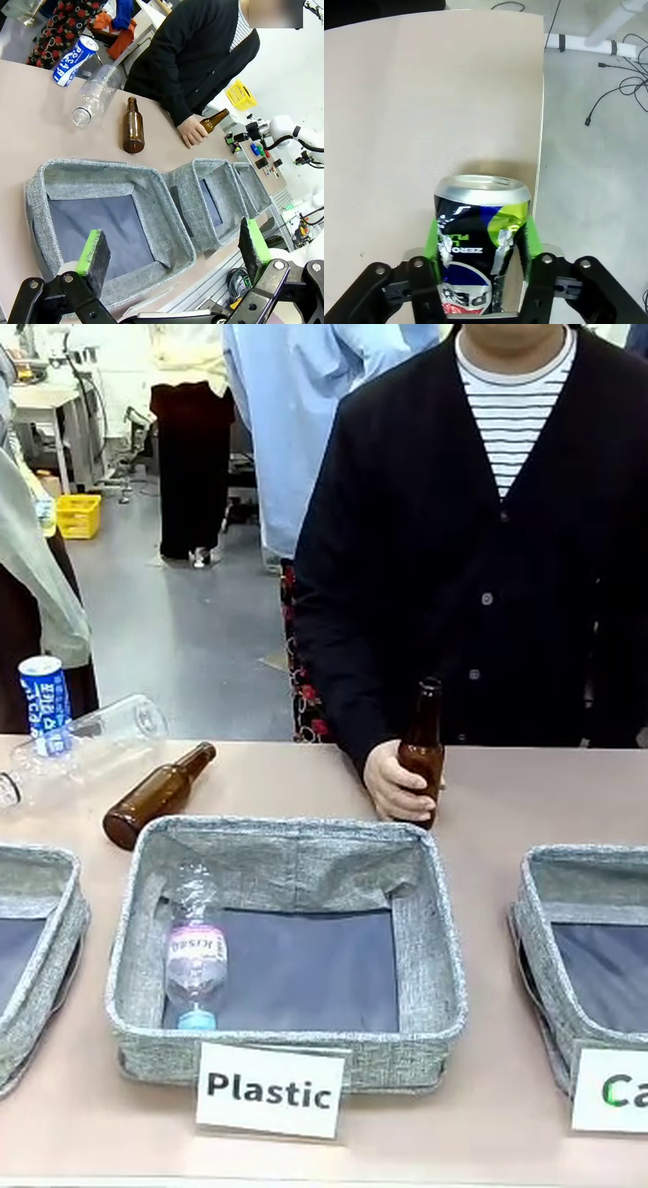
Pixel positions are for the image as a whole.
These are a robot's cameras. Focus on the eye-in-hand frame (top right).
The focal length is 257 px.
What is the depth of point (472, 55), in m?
0.15
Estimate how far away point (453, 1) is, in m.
0.96
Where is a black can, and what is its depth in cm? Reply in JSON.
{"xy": [480, 196], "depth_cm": 10.9}
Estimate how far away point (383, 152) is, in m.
0.17
